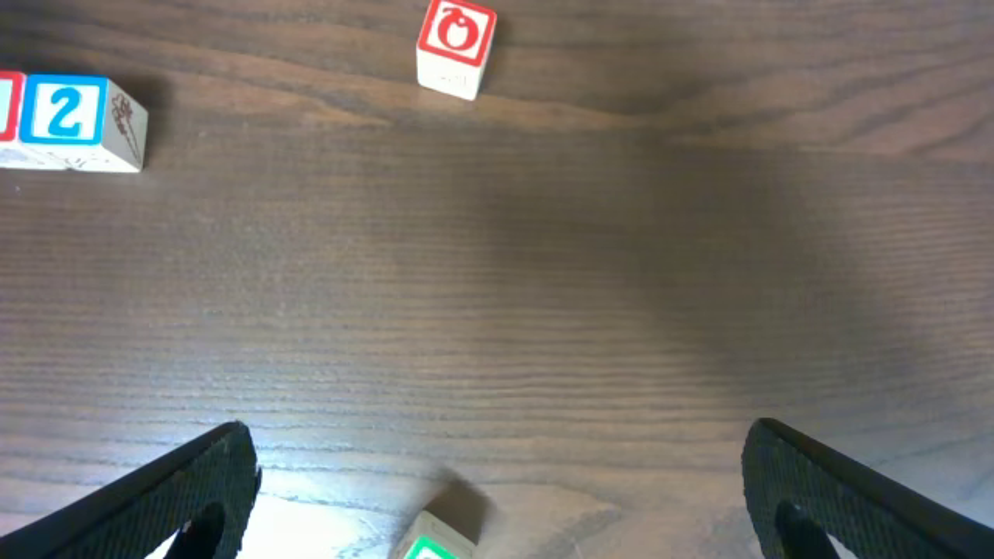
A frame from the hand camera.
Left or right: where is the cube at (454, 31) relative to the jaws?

left

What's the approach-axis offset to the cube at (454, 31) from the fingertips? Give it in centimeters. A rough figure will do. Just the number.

17

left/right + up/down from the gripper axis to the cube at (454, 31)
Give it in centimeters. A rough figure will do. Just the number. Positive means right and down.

(-2, -8)

